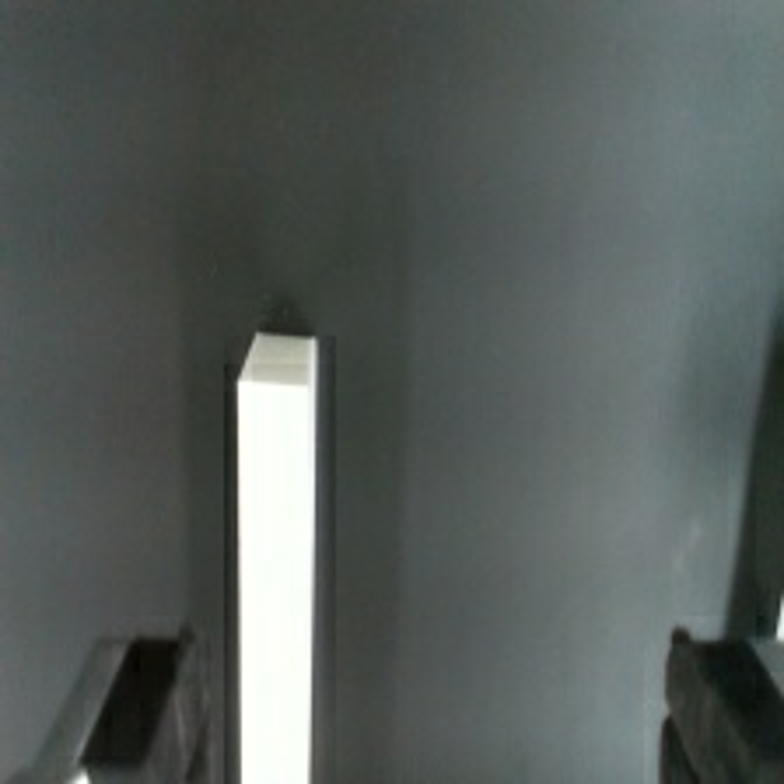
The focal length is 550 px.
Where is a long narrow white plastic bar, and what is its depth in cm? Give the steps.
Pixel: (274, 390)
Opposite edges: (239, 558), (313, 558)
Span in the image = 313 − 239 = 74 px
Actual span ≈ 2.2 cm
Distance = focal length × actual span ÷ span in the image = 550 × 2.2 ÷ 74 = 16.4 cm
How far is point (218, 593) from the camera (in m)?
0.206
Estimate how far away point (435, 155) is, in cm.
18.4
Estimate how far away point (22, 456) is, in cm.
19.3
